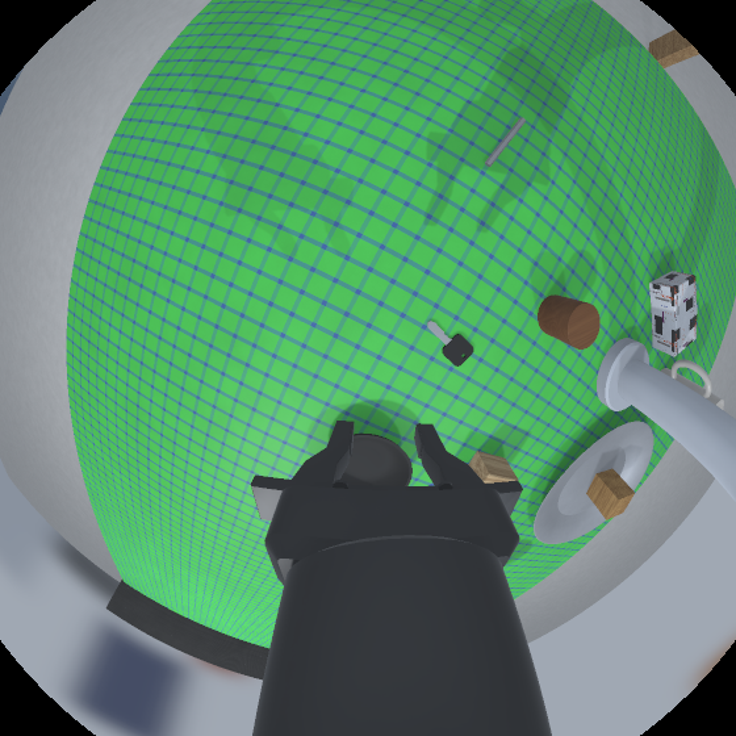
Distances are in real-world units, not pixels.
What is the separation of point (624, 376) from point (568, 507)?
0.774 ft

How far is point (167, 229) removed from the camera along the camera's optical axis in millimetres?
205

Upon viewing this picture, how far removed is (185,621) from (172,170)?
1.249 m

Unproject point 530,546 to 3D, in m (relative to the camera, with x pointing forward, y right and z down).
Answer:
(0.369, 0.280, 0.308)

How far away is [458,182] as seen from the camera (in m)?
0.196

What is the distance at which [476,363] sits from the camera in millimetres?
253

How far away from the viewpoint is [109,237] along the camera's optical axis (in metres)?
0.200

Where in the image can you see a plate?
(572, 496)

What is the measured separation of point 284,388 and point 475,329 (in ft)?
0.605

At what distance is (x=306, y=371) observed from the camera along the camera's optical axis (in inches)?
10.06

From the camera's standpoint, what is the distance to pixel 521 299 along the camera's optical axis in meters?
0.231

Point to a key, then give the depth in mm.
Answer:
(452, 345), 244 mm

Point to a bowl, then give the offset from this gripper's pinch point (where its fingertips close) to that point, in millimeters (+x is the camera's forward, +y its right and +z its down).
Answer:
[377, 463], offset (145, 2, 68)

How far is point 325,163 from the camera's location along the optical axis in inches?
7.54

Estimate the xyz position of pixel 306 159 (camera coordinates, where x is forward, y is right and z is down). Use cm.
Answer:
(19.0, -5.1, -17.4)

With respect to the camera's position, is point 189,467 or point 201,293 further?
point 189,467

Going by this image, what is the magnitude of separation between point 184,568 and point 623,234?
0.917 m

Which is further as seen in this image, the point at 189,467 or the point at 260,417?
the point at 189,467

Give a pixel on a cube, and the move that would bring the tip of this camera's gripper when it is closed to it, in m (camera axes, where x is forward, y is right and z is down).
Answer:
[492,468], offset (0.118, 0.119, 0.072)

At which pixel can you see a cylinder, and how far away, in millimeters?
(569,321), 188 millimeters

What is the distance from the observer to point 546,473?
1.004 ft

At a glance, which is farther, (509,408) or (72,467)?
(72,467)

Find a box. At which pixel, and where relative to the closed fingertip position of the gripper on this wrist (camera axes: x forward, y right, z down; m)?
[673, 312], offset (0.045, 0.346, -0.097)
